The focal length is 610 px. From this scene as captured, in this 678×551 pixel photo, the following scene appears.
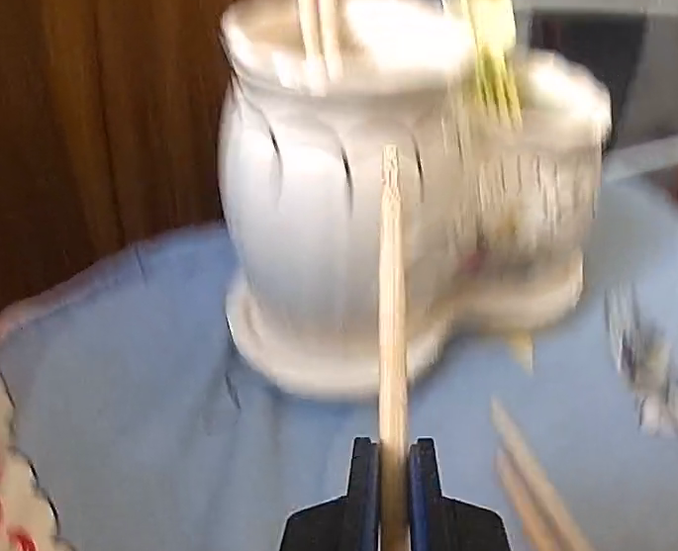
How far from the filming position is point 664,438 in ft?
0.82

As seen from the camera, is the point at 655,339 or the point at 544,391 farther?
the point at 655,339

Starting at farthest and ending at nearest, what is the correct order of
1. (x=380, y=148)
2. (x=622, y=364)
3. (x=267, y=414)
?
(x=622, y=364) → (x=267, y=414) → (x=380, y=148)

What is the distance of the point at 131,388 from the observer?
0.26 metres

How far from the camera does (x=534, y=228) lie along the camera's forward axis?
0.25 meters

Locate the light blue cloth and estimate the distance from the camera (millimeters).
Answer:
(159, 378), 262 millimeters

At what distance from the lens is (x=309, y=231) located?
201mm

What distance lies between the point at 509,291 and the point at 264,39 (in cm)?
15.7

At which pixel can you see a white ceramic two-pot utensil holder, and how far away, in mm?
(311,218), 197 mm

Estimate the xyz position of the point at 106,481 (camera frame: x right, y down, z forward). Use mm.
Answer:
(-95, 81, 223)

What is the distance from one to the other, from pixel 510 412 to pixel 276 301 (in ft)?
0.39

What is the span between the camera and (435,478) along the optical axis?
10.5cm

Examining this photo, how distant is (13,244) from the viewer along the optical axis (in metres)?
0.42

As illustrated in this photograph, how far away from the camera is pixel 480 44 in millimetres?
260

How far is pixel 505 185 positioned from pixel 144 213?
0.32m

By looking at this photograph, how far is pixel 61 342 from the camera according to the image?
0.27 m

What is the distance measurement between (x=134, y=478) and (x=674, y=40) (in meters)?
0.75

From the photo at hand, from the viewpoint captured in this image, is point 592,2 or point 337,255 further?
point 592,2

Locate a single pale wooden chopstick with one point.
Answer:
(394,358)

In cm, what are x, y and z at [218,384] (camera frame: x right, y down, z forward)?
(-5.4, 4.7, 26.3)
